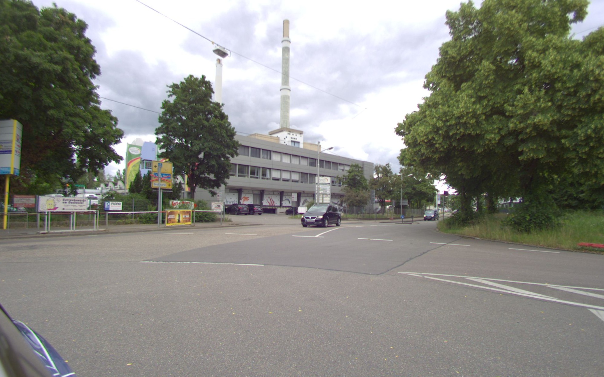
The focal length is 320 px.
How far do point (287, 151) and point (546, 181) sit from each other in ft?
151

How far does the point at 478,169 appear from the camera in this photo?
73.1ft

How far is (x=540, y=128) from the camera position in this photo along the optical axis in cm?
1404

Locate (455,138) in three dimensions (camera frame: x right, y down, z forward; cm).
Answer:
(750, -240, 1580)

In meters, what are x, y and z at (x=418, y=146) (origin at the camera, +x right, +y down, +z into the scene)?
(6.63, -2.33, 18.27)

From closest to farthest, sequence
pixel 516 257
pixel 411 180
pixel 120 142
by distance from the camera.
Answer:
pixel 516 257 < pixel 120 142 < pixel 411 180

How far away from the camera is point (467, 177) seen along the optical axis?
2231 centimetres

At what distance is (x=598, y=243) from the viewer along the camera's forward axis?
12.4 meters

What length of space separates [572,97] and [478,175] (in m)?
9.44

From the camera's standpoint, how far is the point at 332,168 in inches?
2766

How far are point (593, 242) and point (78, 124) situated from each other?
2481 cm

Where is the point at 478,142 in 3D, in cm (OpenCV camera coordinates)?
(861, -220, 1582)

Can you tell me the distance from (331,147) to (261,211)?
18.1m

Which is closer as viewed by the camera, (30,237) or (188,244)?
(188,244)

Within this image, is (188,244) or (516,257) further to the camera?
(188,244)

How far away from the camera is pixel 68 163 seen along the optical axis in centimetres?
1841

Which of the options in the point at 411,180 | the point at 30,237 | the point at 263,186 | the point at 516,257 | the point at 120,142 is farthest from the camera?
the point at 411,180

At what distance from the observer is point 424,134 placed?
16339 mm

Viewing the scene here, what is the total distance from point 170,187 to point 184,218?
156 inches

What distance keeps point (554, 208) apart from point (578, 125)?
14.6ft

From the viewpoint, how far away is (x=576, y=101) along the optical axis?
514 inches

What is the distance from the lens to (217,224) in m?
24.8

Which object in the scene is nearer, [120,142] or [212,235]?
[212,235]
